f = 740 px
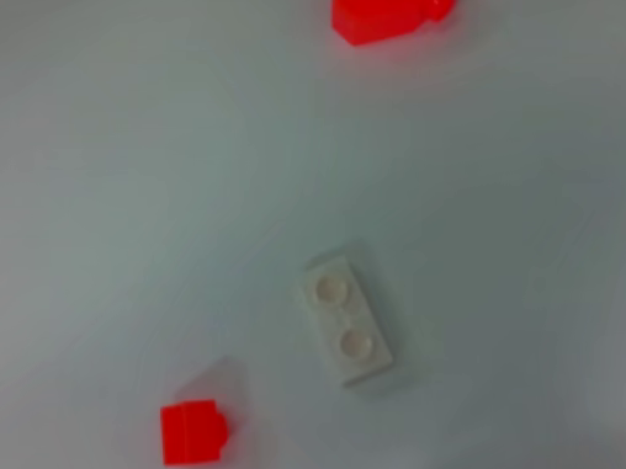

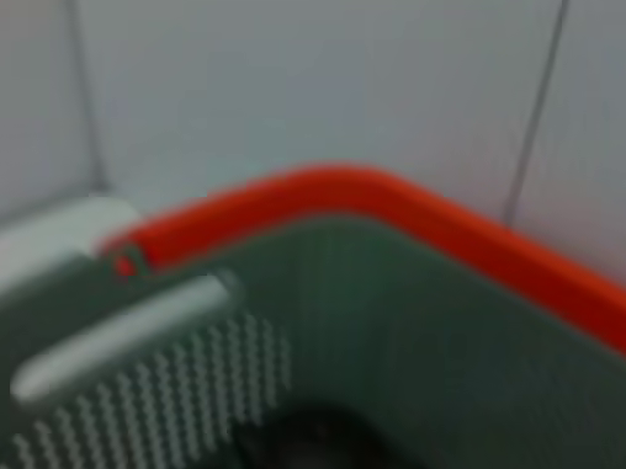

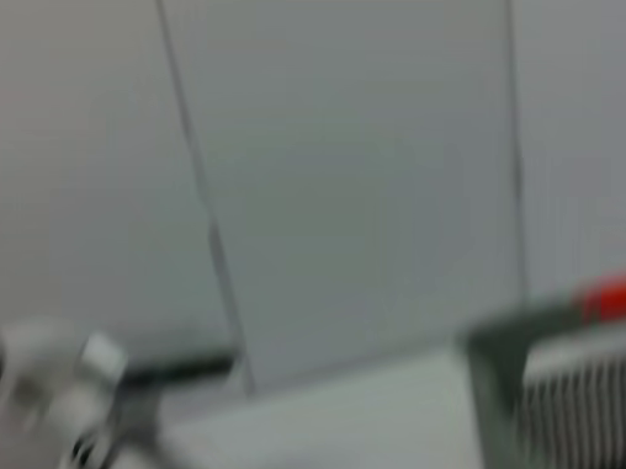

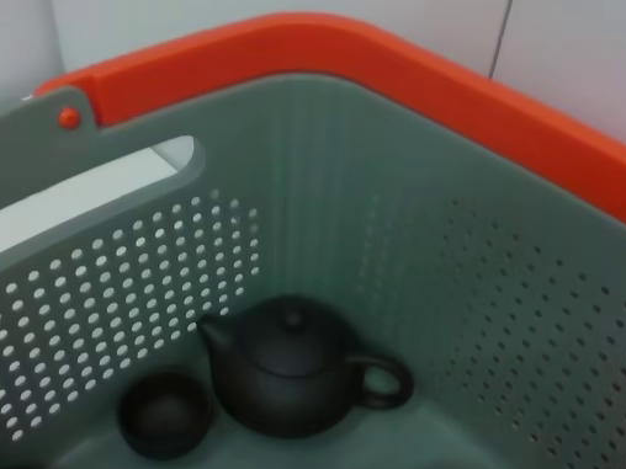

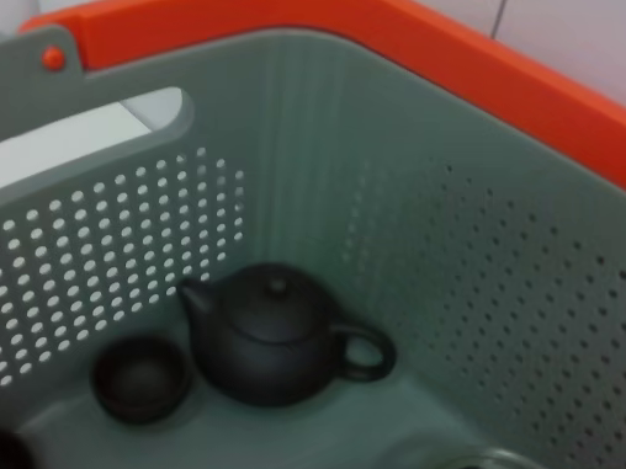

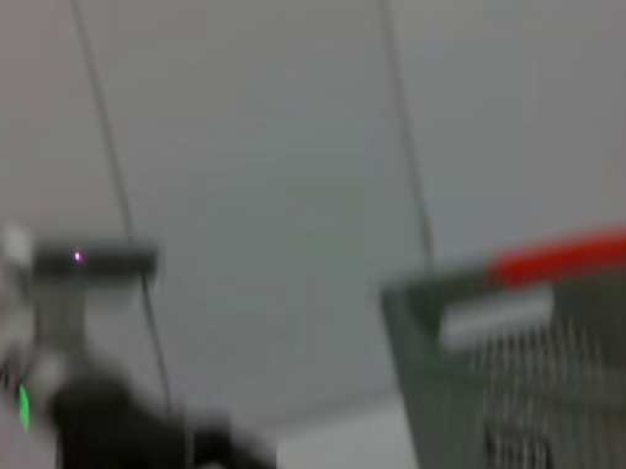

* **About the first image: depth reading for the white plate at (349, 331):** 8 inches
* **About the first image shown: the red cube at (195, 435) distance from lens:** 8 inches
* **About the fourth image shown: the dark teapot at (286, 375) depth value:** 14 inches
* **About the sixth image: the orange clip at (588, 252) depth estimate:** 25 inches
